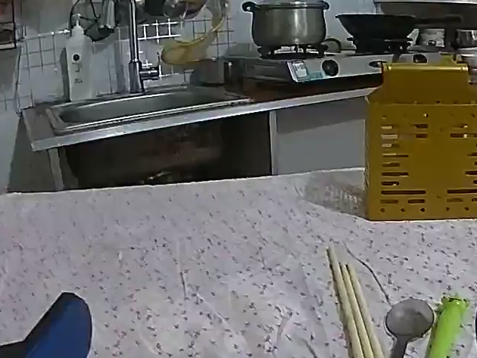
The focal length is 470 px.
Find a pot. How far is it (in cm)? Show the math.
Location: (287, 21)
Edges: (251, 24), (324, 17)
Apparent size = √((324 - 251)² + (24 - 17)²) = 73 px
Actual size ≈ 24.2 cm
Depth = focal length · actual size / apparent size = 470 · 24.2 / 73 = 155.8 cm
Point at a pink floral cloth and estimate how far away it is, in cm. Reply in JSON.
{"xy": [168, 290], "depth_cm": 38.6}
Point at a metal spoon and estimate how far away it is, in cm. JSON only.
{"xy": [399, 350], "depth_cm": 29.8}
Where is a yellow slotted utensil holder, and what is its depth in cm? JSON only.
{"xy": [433, 157], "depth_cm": 49.0}
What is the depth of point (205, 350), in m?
0.31
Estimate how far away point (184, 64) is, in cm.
164.0
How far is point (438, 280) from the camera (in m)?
0.38
